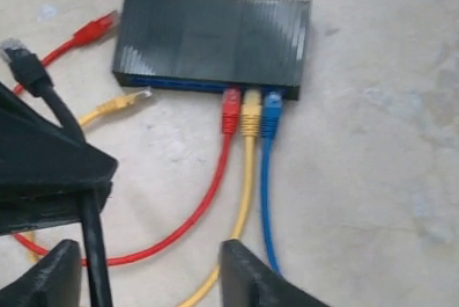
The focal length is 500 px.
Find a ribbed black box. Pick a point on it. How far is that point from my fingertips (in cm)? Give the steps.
Where the fingertips would meet: at (149, 284), depth ≈ 14.8 cm
Ribbed black box: at (199, 43), depth ≈ 36.7 cm
Forward = object depth − fingertip depth = 36.7 − 14.8 = 21.9 cm
Right of the fingertips ≈ 3.3 cm
Down from the fingertips ≈ -13.7 cm
Distance = √(forward² + right² + down²) = √(21.9² + 3.3² + (-13.7)²) = 26.0 cm
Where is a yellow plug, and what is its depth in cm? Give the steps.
Location: (253, 99)
Opposite edges: (250, 89), (250, 136)
Apparent size = 136 − 89 = 47 px
Actual size ≈ 3.4 cm
Depth = focal length × actual size ÷ apparent size = 500 × 3.4 ÷ 47 = 36.2 cm
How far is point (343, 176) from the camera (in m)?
0.358
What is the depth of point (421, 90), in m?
0.356
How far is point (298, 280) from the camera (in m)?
0.353
